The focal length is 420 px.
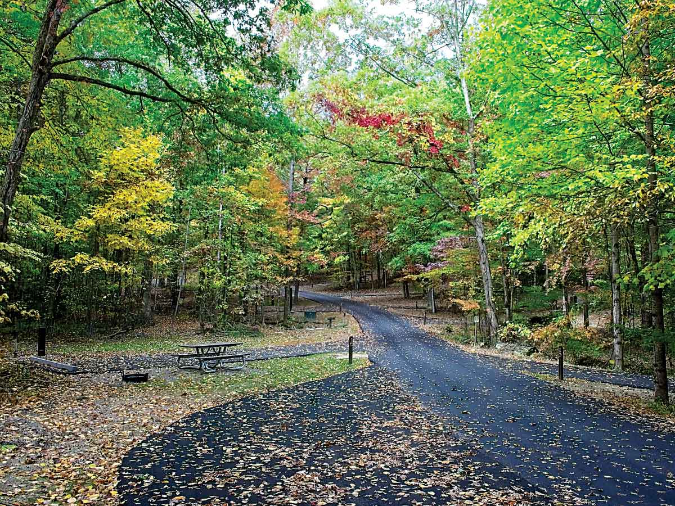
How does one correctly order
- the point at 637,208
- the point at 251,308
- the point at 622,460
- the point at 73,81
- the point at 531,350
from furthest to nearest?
the point at 251,308, the point at 531,350, the point at 73,81, the point at 637,208, the point at 622,460

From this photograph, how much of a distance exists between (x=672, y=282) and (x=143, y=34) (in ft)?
34.9

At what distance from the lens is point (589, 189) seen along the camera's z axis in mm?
7582

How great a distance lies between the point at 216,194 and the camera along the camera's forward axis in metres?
18.8

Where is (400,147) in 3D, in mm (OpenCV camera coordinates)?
(2426, -4102, 16438)

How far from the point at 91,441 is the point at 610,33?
11637 mm

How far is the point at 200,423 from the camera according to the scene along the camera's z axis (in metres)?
6.76

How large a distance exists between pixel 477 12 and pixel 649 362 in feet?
47.0

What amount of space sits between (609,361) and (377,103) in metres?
12.7

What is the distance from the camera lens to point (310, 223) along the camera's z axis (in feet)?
94.5

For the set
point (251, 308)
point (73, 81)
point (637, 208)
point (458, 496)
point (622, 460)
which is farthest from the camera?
point (251, 308)

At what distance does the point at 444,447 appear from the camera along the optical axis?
573 cm

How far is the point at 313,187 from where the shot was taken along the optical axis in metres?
22.9

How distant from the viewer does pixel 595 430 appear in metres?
6.54

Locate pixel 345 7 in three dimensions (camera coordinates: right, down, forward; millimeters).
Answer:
(345, -10398, 17953)

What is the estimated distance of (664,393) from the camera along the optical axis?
26.0ft

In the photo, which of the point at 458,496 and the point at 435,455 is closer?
the point at 458,496

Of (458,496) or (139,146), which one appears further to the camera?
(139,146)

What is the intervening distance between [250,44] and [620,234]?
11.8m

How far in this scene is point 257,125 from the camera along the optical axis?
8445 millimetres

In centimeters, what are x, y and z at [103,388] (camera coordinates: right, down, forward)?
(-475, 275, 863)

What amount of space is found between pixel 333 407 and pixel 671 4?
26.2 feet
